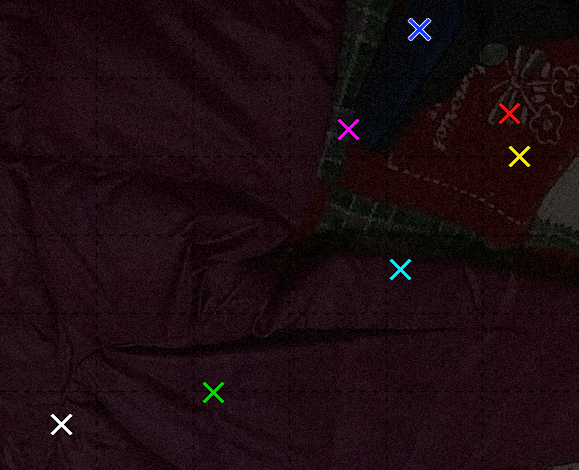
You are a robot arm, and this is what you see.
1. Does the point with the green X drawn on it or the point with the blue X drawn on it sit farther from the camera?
The point with the green X drawn on it.
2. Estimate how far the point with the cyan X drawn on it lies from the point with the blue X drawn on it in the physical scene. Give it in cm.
7.4 centimeters.
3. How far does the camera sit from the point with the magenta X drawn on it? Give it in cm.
12.1 centimeters.
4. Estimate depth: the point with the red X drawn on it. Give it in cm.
11.9 centimeters.
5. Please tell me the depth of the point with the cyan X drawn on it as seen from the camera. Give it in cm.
13.6 centimeters.
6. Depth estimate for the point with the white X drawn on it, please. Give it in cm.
16.6 centimeters.
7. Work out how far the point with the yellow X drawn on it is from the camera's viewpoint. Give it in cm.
12.8 centimeters.
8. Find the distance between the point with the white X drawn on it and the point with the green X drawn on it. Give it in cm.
7.9 centimeters.
